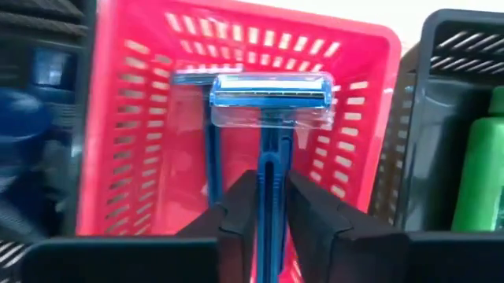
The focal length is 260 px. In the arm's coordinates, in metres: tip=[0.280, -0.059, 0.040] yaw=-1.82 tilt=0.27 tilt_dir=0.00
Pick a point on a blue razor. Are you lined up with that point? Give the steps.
Blue razor: at (269, 158)
Going straight down, the gripper lands at: (275, 184)
Offset right in the picture ≈ -0.003 m
Offset up in the picture ≈ 0.013 m
Picture right, in the arm's axes = (cos(yaw), sin(yaw)) = (cos(-1.82), sin(-1.82)) = (-0.247, -0.969)
Picture up, in the arm's axes = (-sin(yaw), cos(yaw)) = (0.969, -0.247)
Move = offset right * picture right + offset up * picture up = -0.003 * (-0.247, -0.969) + 0.013 * (0.969, -0.247) = (0.013, 0.000) m
Goal = tip + move = (0.280, -0.059) + (0.013, 0.000) = (0.293, -0.059) m
Distance to move = sqrt(0.013^2 + 0.000^2) = 0.013 m
Lined up (within 0.02 m)? 0.013 < 0.02, so yes
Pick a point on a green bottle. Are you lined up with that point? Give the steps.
Green bottle: at (482, 168)
Going straight down, the gripper lands at: (275, 184)
Offset right in the picture ≈ 0.113 m
Offset up in the picture ≈ 0.002 m
Picture right, in the arm's axes = (cos(yaw), sin(yaw)) = (cos(-1.82), sin(-1.82)) = (-0.247, -0.969)
Picture up, in the arm's axes = (-sin(yaw), cos(yaw)) = (0.969, -0.247)
Move = offset right * picture right + offset up * picture up = 0.113 * (-0.247, -0.969) + 0.002 * (0.969, -0.247) = (-0.026, -0.110) m
Goal = tip + move = (0.280, -0.059) + (-0.026, -0.110) = (0.254, -0.169) m
Distance to move = sqrt((-0.026)^2 + (-0.110)^2) = 0.113 m
Lined up (within 0.02 m)? 0.113 >= 0.02, so no
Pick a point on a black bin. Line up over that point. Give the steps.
Black bin: at (441, 118)
Going straight down, the gripper lands at: (275, 184)
Offset right in the picture ≈ 0.102 m
Offset up in the picture ≈ 0.028 m
Picture right, in the arm's axes = (cos(yaw), sin(yaw)) = (cos(-1.82), sin(-1.82)) = (-0.247, -0.969)
Picture up, in the arm's axes = (-sin(yaw), cos(yaw)) = (0.969, -0.247)
Move = offset right * picture right + offset up * picture up = 0.102 * (-0.247, -0.969) + 0.028 * (0.969, -0.247) = (0.002, -0.106) m
Goal = tip + move = (0.280, -0.059) + (0.002, -0.106) = (0.282, -0.165) m
Distance to move = sqrt(0.002^2 + (-0.106)^2) = 0.106 m
Lined up before moving (within 0.02 m)? 0.106 >= 0.02, so no
